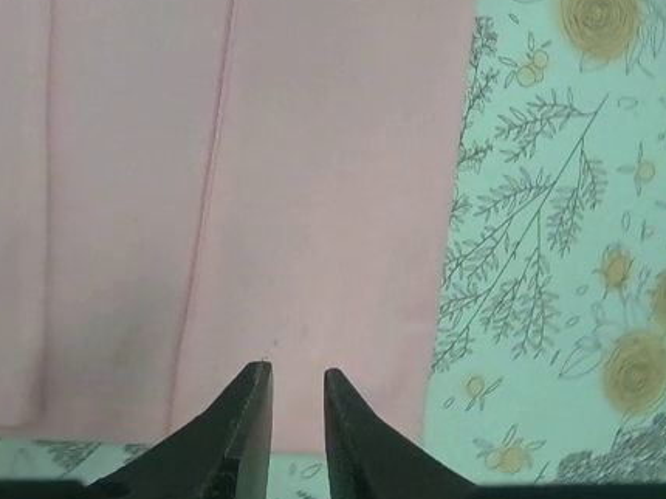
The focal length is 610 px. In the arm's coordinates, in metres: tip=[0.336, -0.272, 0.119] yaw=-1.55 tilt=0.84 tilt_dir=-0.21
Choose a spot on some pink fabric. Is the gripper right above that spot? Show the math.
Pink fabric: pixel (243, 90)
Where the gripper would land: (235, 333)
Error right in the image ≈ 0.003 m
Error up in the image ≈ 0.097 m
Image right, in the arm's axes = (cos(yaw), sin(yaw)) = (cos(-1.55), sin(-1.55)) = (0.021, -1.000)
Image up, in the arm's axes = (-sin(yaw), cos(yaw)) = (1.000, 0.021)
Move = error right × image right + error up × image up = 0.003 × (0.021, -1.000) + 0.097 × (1.000, 0.021) = (0.097, -0.001) m
Target = tip + move = (0.336, -0.272) + (0.097, -0.001) = (0.433, -0.273) m
Distance to move = √(0.097² + (-0.001)²) = 0.097 m
Lined up (within 0.02 m)? 0.097 ≥ 0.02, so no
